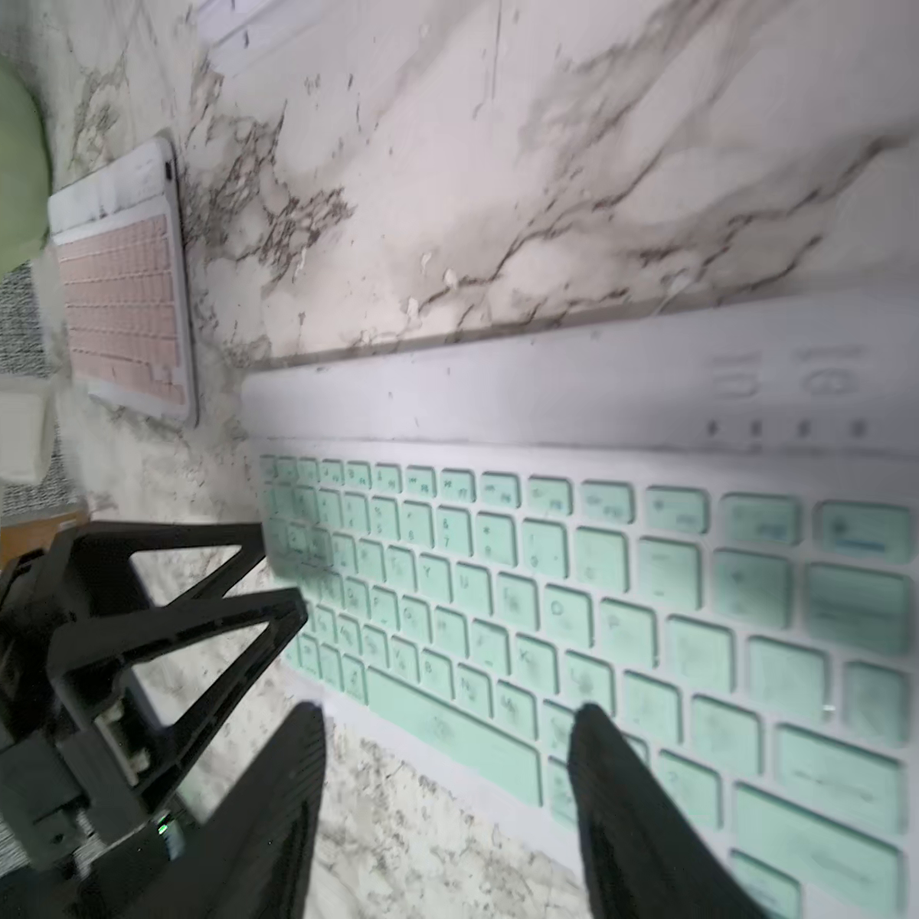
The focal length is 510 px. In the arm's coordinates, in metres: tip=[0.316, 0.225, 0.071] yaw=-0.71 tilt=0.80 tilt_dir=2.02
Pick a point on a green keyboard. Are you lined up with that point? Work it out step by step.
Green keyboard: at (516, 588)
Going straight down, the gripper lands at: (608, 616)
Offset right in the image ~ -0.030 m
Offset up in the image ~ -0.002 m
Image right, in the arm's axes = (cos(yaw), sin(yaw)) = (cos(-0.71), sin(-0.71)) = (0.758, -0.652)
Image up, in the arm's axes = (-sin(yaw), cos(yaw)) = (0.652, 0.758)
Move = offset right * image right + offset up * image up = -0.030 * (0.758, -0.652) + (-0.002) * (0.652, 0.758) = (-0.024, 0.018) m
New position = tip + move = (0.316, 0.225) + (-0.024, 0.018) = (0.292, 0.243) m
Length of the move = sqrt((-0.024)**2 + 0.018**2) = 0.030 m
Lined up (within 0.02 m)? 0.030 >= 0.02, so no
